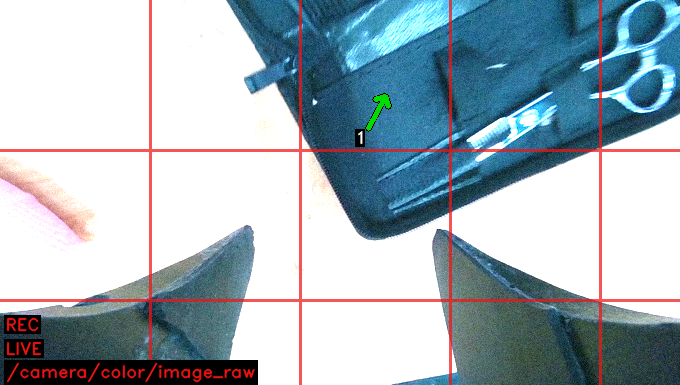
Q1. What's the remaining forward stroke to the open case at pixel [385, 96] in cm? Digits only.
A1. 7.0

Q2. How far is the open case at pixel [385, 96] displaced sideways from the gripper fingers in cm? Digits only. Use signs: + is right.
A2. +2.1

